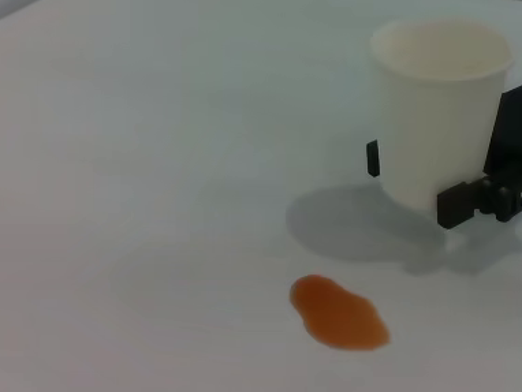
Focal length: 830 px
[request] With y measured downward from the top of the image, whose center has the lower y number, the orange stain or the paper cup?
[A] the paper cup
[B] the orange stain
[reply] A
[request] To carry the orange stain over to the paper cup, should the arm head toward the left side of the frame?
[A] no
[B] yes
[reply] A
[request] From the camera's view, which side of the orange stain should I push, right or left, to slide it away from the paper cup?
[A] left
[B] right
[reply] B
